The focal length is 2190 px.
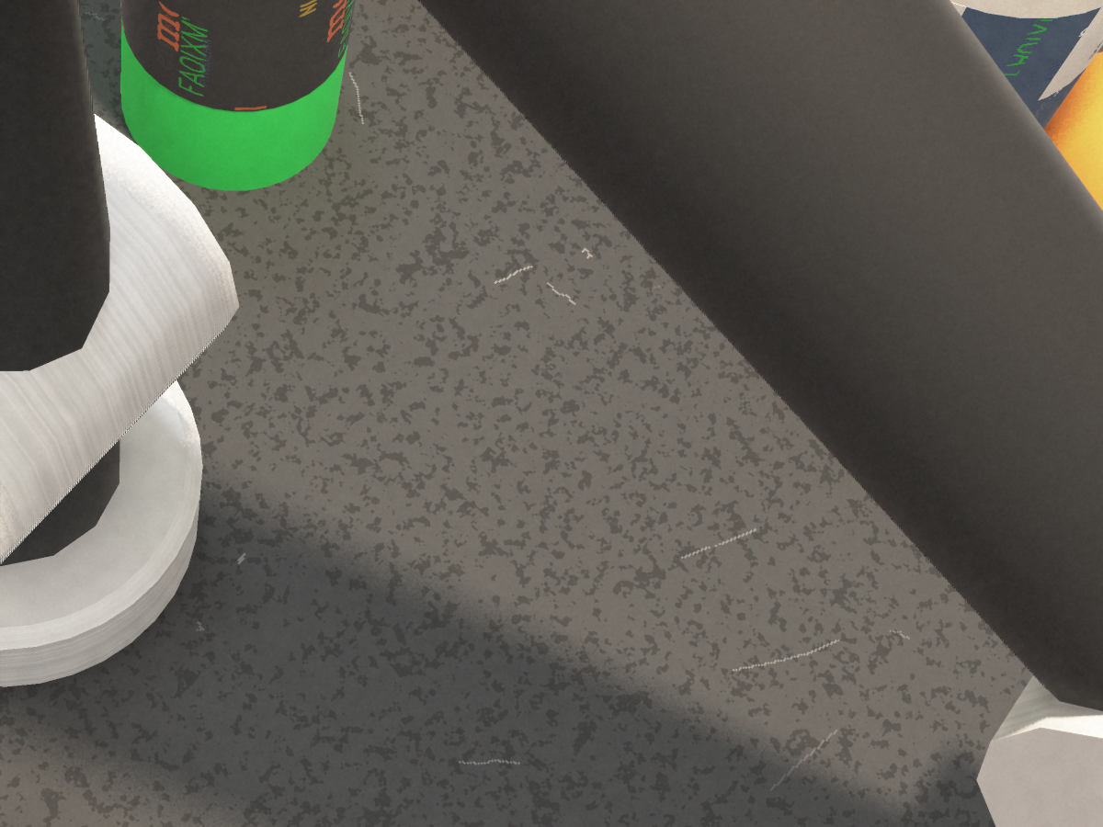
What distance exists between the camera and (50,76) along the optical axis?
14.40 inches

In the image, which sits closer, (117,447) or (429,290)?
(117,447)

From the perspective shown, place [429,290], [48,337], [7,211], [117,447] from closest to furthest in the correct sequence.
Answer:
[7,211] → [48,337] → [117,447] → [429,290]

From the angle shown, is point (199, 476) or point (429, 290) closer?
point (199, 476)

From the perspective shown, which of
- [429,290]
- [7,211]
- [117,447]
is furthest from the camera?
[429,290]

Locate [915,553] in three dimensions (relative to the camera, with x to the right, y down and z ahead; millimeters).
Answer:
(98, 38, 592)

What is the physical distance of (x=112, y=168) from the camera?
1.452 feet

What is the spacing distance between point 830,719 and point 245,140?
21.6 centimetres

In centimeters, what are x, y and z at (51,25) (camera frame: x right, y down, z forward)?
(-8.2, -6.4, 35.8)

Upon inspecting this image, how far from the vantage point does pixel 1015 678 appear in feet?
1.908

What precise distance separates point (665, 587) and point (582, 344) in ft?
0.241

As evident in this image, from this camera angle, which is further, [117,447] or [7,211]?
[117,447]

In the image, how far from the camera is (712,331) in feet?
2.003

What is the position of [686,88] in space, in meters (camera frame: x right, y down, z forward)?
(0.017, -0.040, 0.270)

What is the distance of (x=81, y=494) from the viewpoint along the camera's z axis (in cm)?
49.4

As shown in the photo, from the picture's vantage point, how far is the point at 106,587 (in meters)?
0.511

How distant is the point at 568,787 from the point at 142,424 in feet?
0.454

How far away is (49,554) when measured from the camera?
1.675ft

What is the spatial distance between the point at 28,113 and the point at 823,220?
0.149 m

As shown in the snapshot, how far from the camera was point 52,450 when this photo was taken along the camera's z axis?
1.433ft

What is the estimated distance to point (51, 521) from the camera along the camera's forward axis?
494 millimetres

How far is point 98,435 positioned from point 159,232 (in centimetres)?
4.3

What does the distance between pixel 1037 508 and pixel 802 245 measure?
6.1cm
